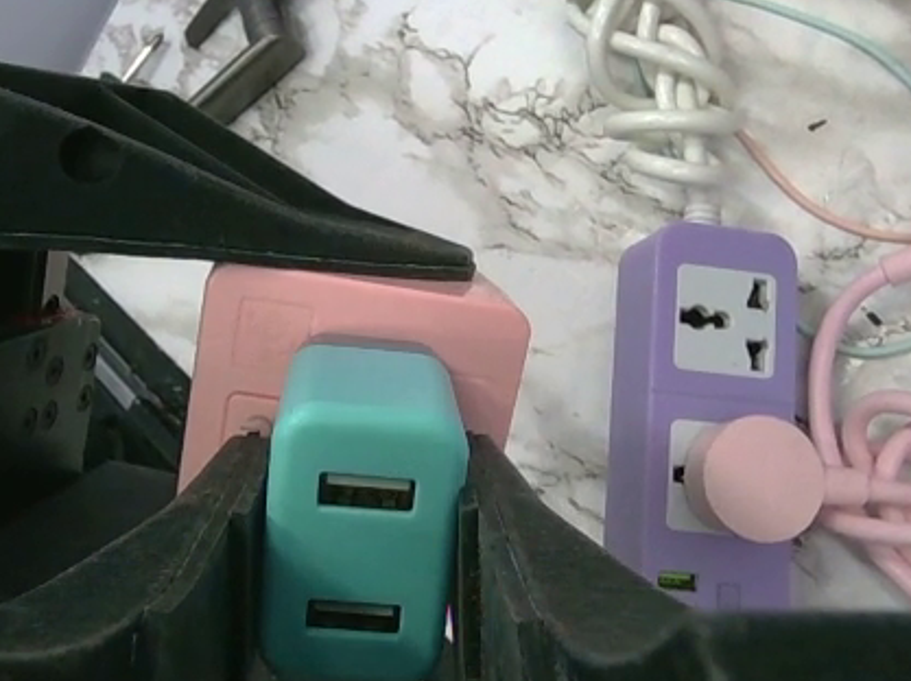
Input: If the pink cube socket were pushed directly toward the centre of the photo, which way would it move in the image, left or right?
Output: right
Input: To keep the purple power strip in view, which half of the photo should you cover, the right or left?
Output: left
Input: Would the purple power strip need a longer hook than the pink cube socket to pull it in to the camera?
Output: yes
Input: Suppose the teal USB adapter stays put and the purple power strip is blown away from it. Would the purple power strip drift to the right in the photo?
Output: yes
